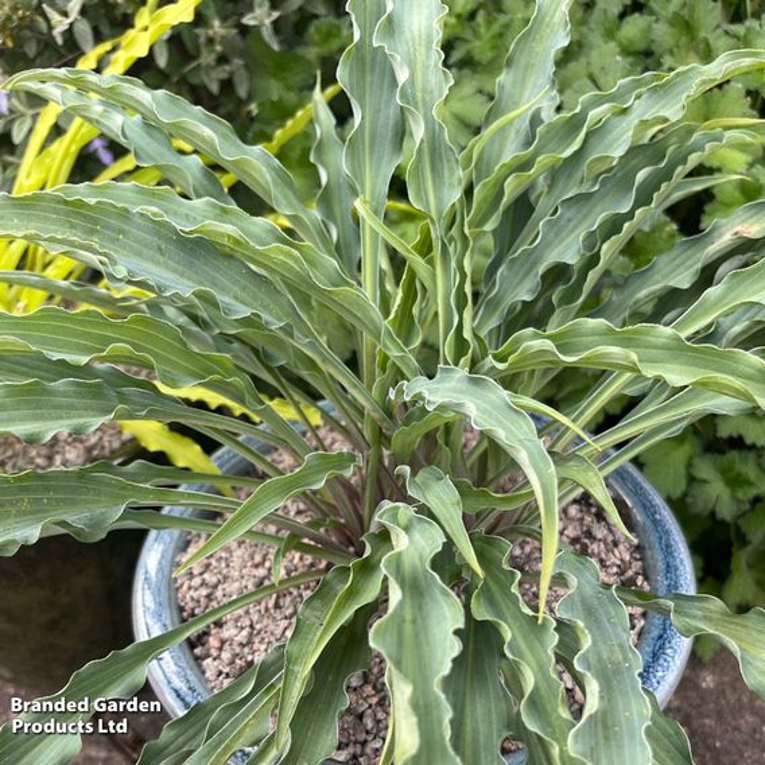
Query: how far apart the long strap-shaped leaf at (256, 253) and the blue ceramic pot at (626, 484)
Reply in plain English.
Result: About 0.292 m.
Query: Compare the depth of the blue ceramic pot at (626, 484) and the long strap-shaped leaf at (256, 253); which is closer to the camera? Reply in plain English.
Result: The long strap-shaped leaf is in front.
Query: Is pixel (524, 434) more in the foreground than pixel (740, 579)?
Result: Yes
Query: Give the depth of pixel (20, 636) relative to the camera. Reply in plain English.
Result: The depth is 0.882 m.
Query: What is the depth value of pixel (210, 647)? Reply in plain English.
Result: Estimated at 0.779 m.
